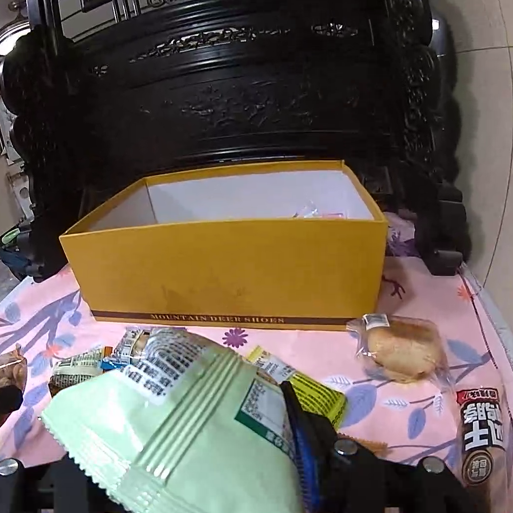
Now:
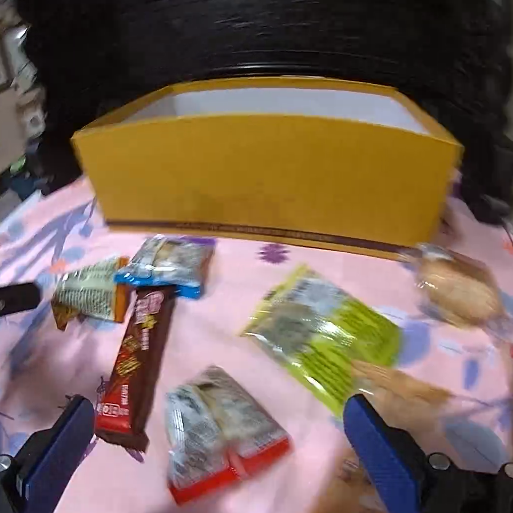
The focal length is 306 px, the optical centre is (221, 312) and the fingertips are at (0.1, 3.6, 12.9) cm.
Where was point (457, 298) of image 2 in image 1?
[395, 359]
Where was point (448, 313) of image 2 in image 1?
[393, 373]
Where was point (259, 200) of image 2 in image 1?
[222, 292]
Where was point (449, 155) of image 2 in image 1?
[383, 234]
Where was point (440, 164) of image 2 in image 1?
[376, 244]
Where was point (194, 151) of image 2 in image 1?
[160, 255]
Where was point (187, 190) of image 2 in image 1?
[160, 286]
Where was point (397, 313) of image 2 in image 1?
[344, 379]
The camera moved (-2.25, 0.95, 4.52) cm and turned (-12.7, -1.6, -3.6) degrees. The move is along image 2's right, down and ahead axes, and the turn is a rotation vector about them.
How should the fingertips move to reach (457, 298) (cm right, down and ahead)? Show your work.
Same point in image 1: (395, 359)
Lens distortion: too large to triangulate
Depth: about 16.6 cm
Right of the camera: about 16.5 cm
Down from the camera: about -1.0 cm
From the fingertips = (right, down, depth) - fingertips = (16.5, -1.0, 16.6) - (0.1, 3.6, 12.9) = (16.4, -4.6, 3.7) cm
Would the fingertips close on that exact spot? no
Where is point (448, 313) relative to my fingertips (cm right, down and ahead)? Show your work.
Same point in image 1: (393, 373)
Lens distortion: too large to triangulate
Depth: about 18.2 cm
Right of the camera: about 17.0 cm
Down from the camera: about 0.1 cm
From the fingertips = (right, down, depth) - fingertips = (17.0, 0.1, 18.2) - (0.1, 3.6, 12.9) = (16.9, -3.5, 5.3) cm
Would the fingertips close on that exact spot? no
